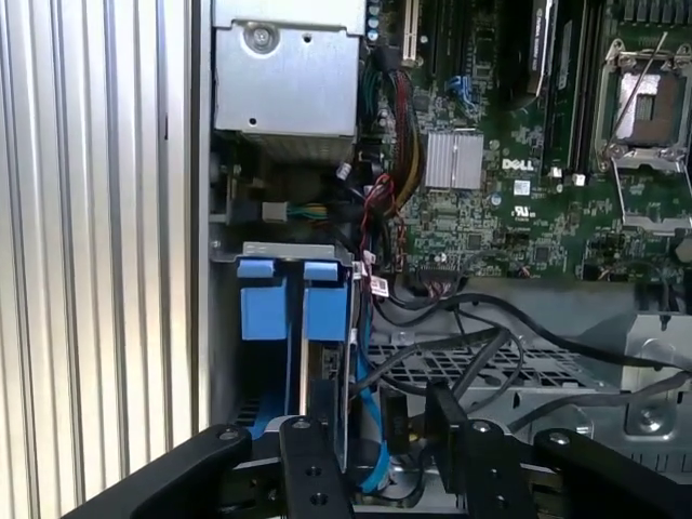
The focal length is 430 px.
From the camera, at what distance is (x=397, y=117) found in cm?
26.7

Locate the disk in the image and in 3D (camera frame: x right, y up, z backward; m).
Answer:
(327, 318), at (-0.009, -0.026, -0.211)

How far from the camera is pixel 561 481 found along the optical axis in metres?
0.101

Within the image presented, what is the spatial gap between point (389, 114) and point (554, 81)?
0.421ft

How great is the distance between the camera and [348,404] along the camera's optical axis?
0.239 meters

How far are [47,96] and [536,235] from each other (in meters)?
0.402

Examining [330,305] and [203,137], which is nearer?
[203,137]

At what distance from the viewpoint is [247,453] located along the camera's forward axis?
0.105 metres

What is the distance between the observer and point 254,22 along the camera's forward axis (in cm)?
18.4

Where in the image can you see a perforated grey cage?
(465, 369)

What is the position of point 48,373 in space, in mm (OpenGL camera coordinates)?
(-247, -90, -352)

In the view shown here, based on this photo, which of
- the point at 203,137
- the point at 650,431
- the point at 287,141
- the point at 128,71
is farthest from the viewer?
the point at 128,71

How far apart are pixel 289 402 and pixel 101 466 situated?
23.0cm

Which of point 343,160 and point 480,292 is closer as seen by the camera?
point 343,160

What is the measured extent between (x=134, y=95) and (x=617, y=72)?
382mm

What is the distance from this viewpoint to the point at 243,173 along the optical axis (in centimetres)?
22.7

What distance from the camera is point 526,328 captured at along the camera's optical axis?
14.47 inches

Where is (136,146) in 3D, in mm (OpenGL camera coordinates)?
(-165, 94, -337)

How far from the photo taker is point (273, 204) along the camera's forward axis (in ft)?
0.836
